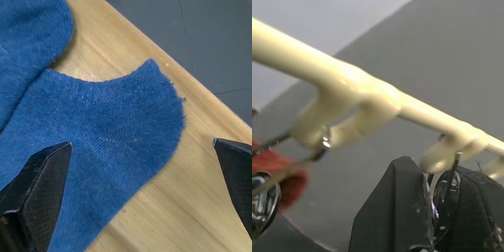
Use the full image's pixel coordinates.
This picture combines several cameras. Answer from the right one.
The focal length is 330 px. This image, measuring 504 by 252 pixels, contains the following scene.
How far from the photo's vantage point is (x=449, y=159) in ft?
0.305

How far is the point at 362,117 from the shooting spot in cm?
7.8

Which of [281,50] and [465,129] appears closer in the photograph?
[281,50]

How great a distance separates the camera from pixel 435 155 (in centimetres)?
9.4

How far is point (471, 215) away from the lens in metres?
0.072

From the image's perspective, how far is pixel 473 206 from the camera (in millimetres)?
73

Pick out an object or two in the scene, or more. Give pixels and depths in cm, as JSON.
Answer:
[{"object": "small metal clip", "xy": [442, 198], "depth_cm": 8.4}]

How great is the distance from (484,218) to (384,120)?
0.032 m

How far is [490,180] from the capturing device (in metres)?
0.079

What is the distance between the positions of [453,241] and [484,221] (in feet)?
0.044

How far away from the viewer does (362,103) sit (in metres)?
0.075

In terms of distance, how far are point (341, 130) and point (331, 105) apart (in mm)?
10

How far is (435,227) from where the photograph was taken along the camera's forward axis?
0.083 metres

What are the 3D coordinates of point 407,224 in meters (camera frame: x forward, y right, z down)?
(0.066, 0.006, 0.020)

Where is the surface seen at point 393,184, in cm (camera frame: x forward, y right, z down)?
(7.7, 0.4, 1.4)
